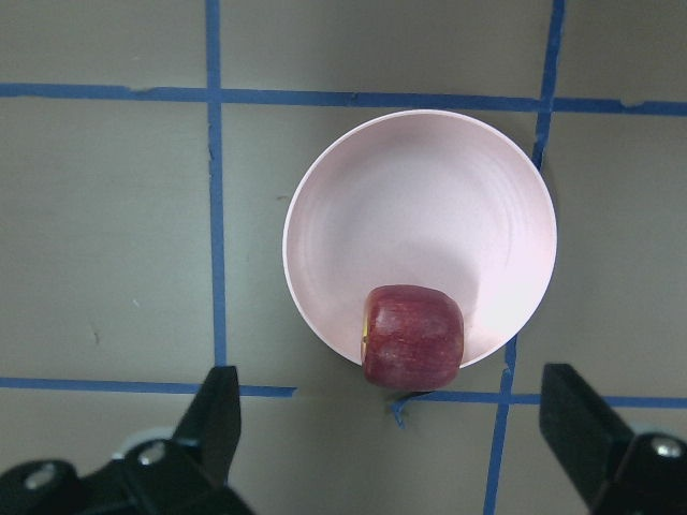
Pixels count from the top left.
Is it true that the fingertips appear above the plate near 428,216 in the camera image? No.
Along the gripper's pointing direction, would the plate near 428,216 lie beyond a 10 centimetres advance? Yes.
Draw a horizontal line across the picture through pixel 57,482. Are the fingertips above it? Yes.
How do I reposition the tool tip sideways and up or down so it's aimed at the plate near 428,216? Right: 4.1 centimetres and up: 2.2 centimetres.
